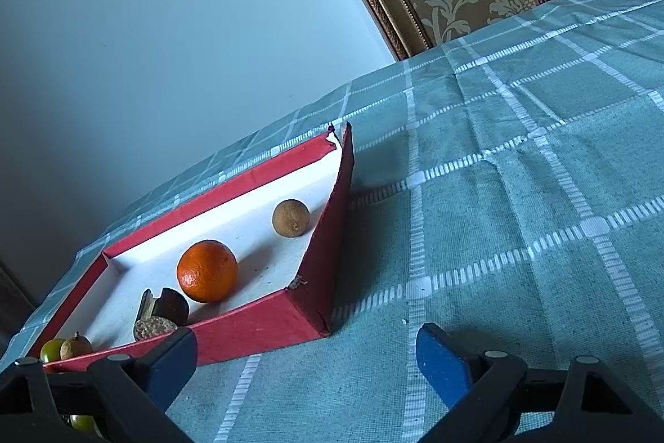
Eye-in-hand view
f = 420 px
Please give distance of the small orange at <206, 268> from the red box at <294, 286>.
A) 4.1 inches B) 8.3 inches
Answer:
A) 4.1 inches
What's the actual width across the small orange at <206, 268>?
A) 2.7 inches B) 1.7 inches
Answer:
B) 1.7 inches
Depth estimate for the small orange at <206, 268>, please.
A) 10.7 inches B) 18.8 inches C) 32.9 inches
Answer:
A) 10.7 inches
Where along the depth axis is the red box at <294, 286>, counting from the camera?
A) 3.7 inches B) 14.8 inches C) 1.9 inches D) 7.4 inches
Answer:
D) 7.4 inches
